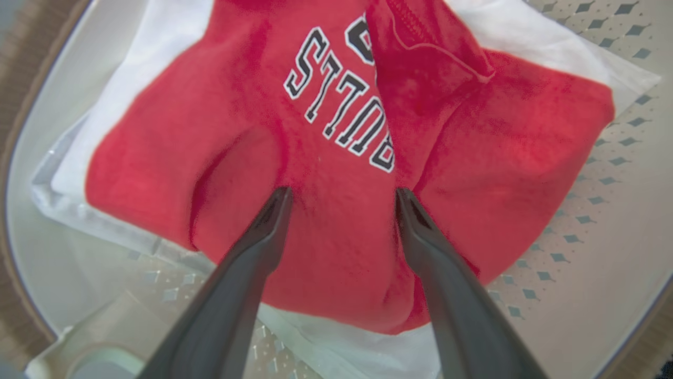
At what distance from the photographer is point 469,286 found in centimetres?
6.9

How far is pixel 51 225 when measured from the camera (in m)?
0.197

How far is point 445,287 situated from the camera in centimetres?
7.1

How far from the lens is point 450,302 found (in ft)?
0.221

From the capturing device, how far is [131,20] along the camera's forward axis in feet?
0.642

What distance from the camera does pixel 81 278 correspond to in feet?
0.663

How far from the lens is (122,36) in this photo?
195 millimetres

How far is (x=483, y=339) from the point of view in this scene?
0.058 m

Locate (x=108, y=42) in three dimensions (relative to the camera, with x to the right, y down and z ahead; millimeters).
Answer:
(-179, -109, 194)

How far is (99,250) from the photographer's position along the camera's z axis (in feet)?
0.664

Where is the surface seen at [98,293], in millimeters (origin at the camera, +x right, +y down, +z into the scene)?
(-196, 92, 203)

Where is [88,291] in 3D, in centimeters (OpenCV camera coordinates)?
(-20.5, 9.1, 20.3)
